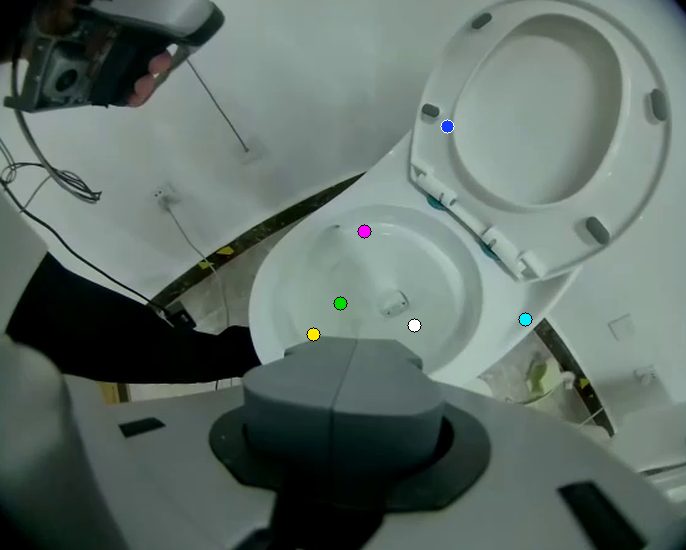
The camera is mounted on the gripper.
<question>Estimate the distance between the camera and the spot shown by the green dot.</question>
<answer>About 41.0 cm.</answer>
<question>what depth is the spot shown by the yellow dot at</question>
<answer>About 32.7 cm.</answer>
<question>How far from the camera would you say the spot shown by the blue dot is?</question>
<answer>About 24.6 cm.</answer>
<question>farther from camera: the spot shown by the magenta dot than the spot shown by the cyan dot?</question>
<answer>Yes.</answer>
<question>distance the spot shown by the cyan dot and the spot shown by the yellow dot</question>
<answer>About 35.1 cm.</answer>
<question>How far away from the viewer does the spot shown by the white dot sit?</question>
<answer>About 40.2 cm.</answer>
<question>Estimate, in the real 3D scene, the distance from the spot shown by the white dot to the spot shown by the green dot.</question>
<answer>About 17.9 cm.</answer>
